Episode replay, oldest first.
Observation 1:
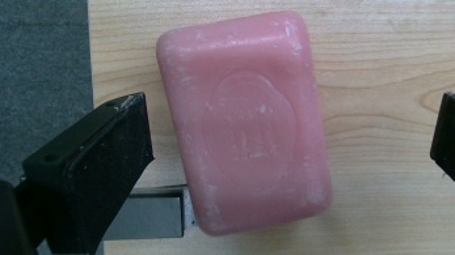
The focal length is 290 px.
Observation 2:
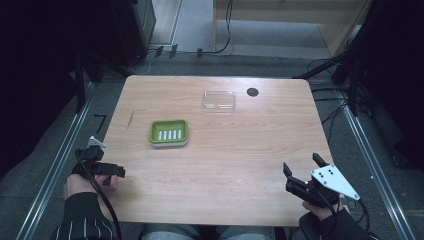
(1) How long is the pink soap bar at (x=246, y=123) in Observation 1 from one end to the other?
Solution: roughly 7.3 cm
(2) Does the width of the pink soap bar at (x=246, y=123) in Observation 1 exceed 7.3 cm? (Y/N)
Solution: N
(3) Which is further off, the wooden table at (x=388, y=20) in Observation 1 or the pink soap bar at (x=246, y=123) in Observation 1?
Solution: the wooden table
